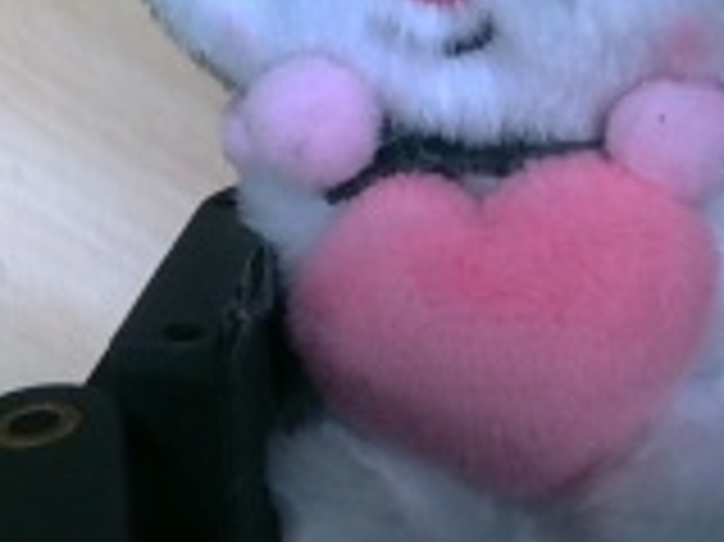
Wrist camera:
estimated depth of the spot at pixel [66, 480] (inches) ... 2.6
the spot at pixel [334, 134] compared to the spot at pixel [34, 34], nearer ... spot at pixel [334, 134]
the spot at pixel [462, 193] distance from the spot at pixel [66, 480] (inches) ... 1.4
the spot at pixel [589, 480] depth estimate (inches) ... 3.1
3D distance between the spot at pixel [334, 134] and the spot at pixel [576, 448] (inches) ... 1.2
viewer distance to the spot at pixel [544, 412] (inches) ... 3.0
line length the spot at pixel [544, 412] to the spot at pixel [589, 480] (inches) ... 0.3
the spot at pixel [462, 193] distance from viewpoint (inches) ... 3.1
